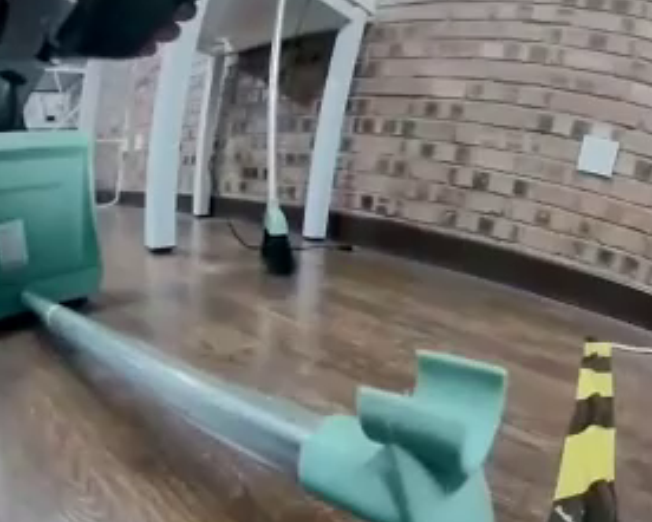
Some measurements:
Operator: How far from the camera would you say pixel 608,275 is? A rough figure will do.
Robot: Pixel 608,275 sits about 28 inches away.
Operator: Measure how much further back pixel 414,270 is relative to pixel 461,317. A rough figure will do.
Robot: Looks like 15 inches.
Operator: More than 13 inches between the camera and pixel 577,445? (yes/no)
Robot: no
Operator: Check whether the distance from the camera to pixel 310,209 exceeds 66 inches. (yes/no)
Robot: no
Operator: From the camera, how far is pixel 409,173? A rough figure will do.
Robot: The depth is 43 inches.
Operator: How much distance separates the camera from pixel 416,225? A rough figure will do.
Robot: 42 inches, roughly.
